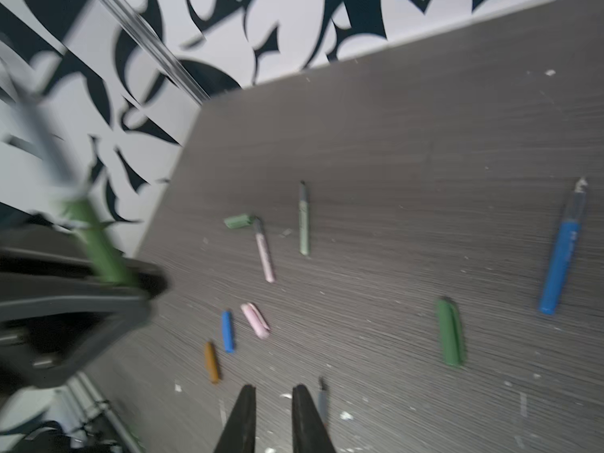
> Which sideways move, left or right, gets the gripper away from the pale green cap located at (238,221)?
Right.
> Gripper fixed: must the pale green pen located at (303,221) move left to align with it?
Yep.
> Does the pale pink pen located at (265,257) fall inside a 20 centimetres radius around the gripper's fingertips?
Nope.
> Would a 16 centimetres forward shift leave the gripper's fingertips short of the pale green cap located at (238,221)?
Yep.
